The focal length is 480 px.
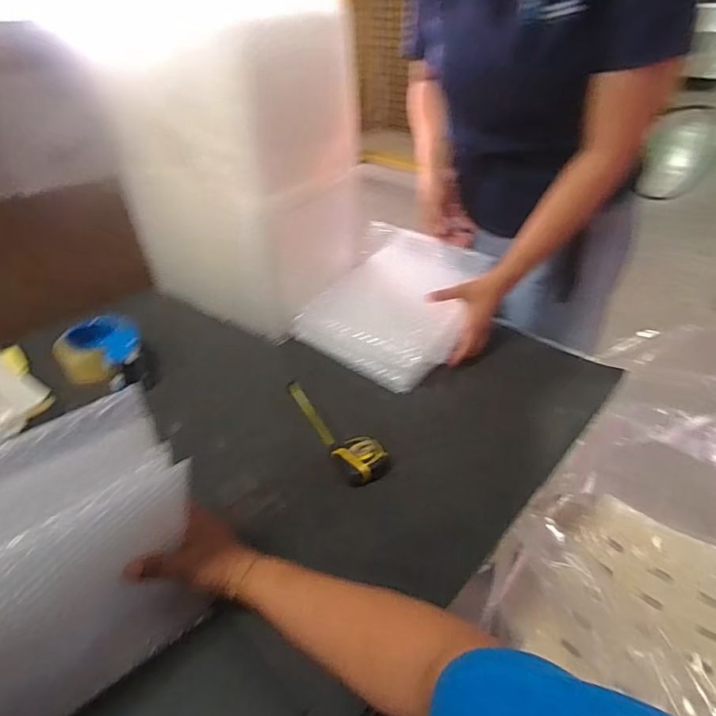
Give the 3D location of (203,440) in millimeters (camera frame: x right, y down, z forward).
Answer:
(-213, 113, 659)

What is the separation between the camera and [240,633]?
0.454 m

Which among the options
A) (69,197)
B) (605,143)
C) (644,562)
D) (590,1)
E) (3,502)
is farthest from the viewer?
(69,197)

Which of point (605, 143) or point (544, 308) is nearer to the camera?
point (605, 143)

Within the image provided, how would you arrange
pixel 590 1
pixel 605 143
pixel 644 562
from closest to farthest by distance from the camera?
pixel 590 1 → pixel 605 143 → pixel 644 562

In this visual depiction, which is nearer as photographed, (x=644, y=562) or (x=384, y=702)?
(x=384, y=702)

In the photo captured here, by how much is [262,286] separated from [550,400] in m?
0.496

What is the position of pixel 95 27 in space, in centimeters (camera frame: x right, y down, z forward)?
(-80.0, -100.9, 145.0)

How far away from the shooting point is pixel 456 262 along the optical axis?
81.3cm

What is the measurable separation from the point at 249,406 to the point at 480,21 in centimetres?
61.5

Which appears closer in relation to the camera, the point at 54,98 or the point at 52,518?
the point at 52,518

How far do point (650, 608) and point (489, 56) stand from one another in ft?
2.757

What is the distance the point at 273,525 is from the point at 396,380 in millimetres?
275

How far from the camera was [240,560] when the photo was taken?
0.450 m

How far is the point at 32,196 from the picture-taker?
827 mm

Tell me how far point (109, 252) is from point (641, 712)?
1.021m

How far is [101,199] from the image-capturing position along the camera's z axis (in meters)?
0.893

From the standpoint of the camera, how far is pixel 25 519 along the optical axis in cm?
33.5

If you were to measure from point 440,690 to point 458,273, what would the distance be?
0.610 metres

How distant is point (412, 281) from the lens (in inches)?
31.42

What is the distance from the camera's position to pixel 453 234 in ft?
2.721

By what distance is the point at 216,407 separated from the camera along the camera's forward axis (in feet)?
2.277

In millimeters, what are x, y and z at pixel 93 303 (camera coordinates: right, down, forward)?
(-534, -110, 964)
